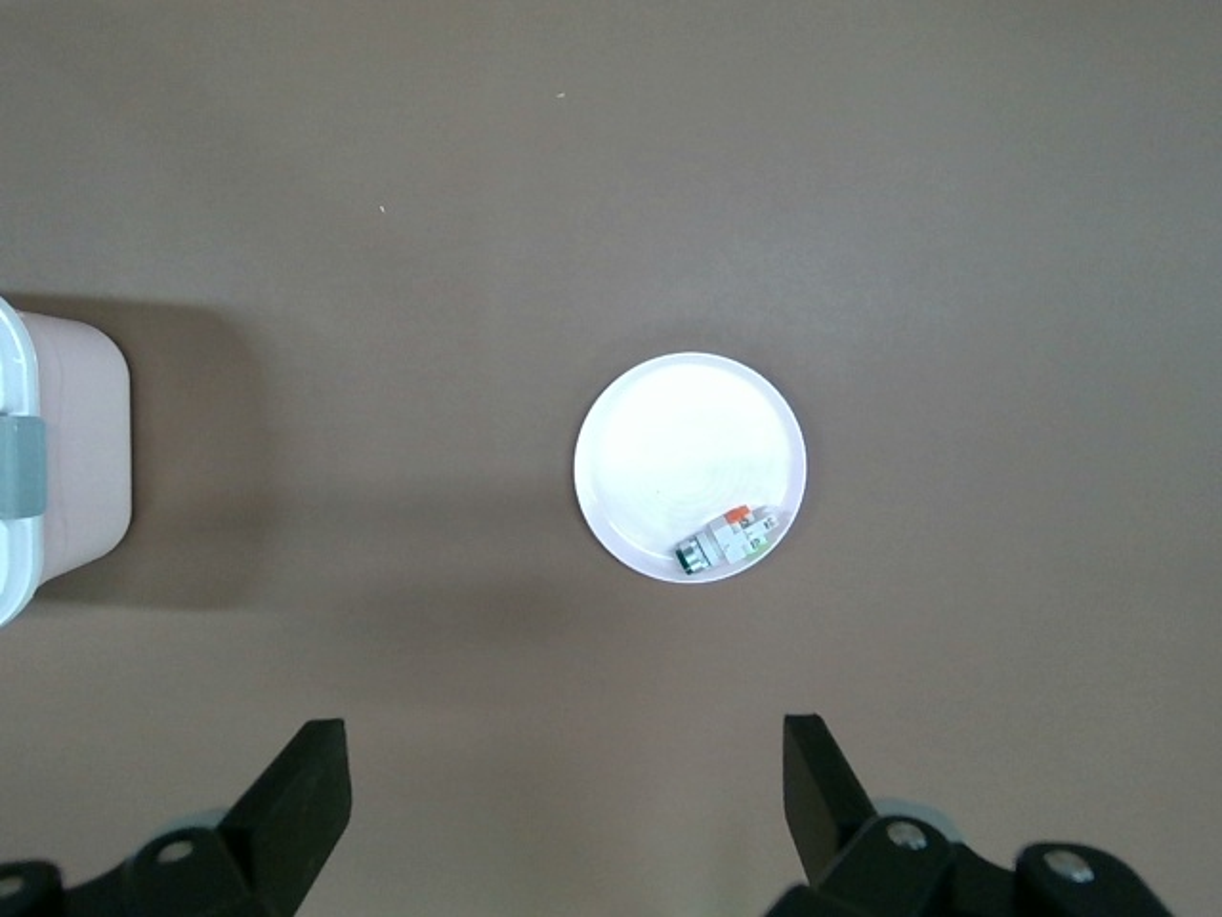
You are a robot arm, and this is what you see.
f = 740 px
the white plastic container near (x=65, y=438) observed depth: 50.7 cm.
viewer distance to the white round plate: 59.8 cm.
